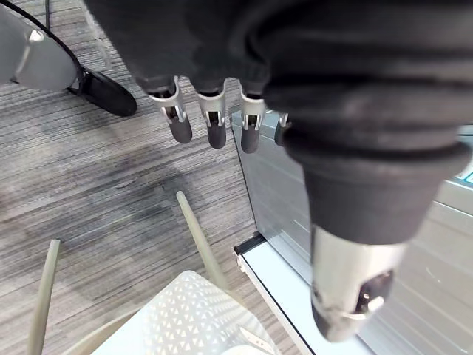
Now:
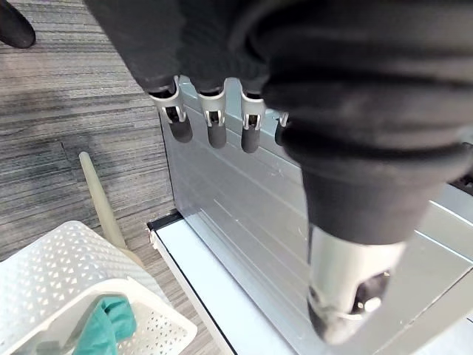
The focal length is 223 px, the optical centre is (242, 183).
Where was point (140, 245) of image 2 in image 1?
[229, 269]
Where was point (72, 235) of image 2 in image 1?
[190, 288]
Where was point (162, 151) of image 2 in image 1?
[241, 178]
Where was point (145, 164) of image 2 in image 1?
[228, 193]
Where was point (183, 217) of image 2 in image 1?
[266, 240]
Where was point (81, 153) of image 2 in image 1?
[178, 192]
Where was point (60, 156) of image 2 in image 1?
[162, 197]
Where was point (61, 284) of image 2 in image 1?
[190, 345]
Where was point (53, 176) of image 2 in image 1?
[158, 215]
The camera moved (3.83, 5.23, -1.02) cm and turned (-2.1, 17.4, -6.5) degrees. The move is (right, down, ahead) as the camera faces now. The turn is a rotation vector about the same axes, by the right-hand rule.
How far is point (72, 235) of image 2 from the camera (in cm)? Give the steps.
In image 1: (190, 288)
Lens distortion: small
Corrected for the turn = (190, 288) rotated by (2.1, -17.4, 6.5) degrees = (99, 280)
Disparity in y = 280 - 235 = 45 px
Pixels from centre = 280 - 183 = 97 px
Depth = (focal length · move down - pixels from centre · move ahead) / disparity = (223 · 5.23 - 97 · (-1.02)) / 45 = (1166.29 - (-98.94)) / 45 = 1265.23 / 45 = 28.1 cm
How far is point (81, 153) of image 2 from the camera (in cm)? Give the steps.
In image 1: (178, 192)
Lens distortion: small
Corrected for the turn = (178, 192) rotated by (2.1, -17.4, 6.5) degrees = (95, 172)
Disparity in y = 172 - 153 = 19 px
Pixels from centre = 172 - 183 = -11 px
Depth = (focal length · move down - pixels from centre · move ahead) / disparity = (223 · 5.23 - (-11) · (-1.02)) / 19 = (1166.29 - 11.22) / 19 = 1155.07 / 19 = 60.8 cm
